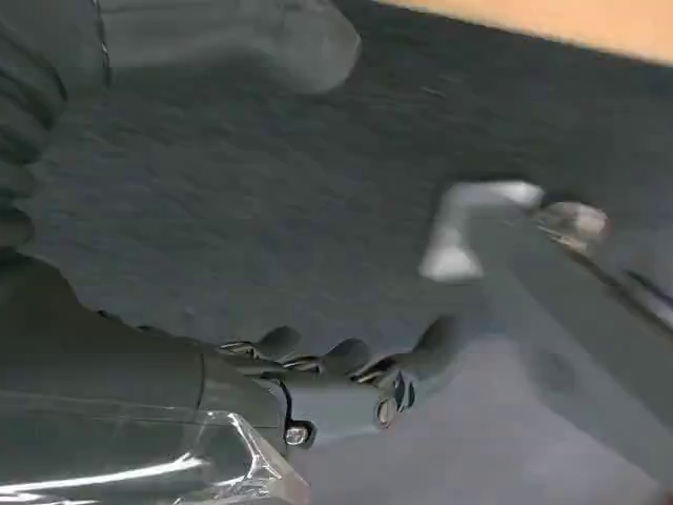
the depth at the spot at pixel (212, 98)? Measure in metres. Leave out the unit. 0.941
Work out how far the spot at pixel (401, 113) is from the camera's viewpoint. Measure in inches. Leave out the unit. 42.8
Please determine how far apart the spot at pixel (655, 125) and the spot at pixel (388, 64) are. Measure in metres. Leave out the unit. 0.942
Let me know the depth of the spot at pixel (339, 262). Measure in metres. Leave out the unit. 1.298
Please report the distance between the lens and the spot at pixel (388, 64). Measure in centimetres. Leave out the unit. 100.8
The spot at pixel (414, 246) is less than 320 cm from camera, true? yes
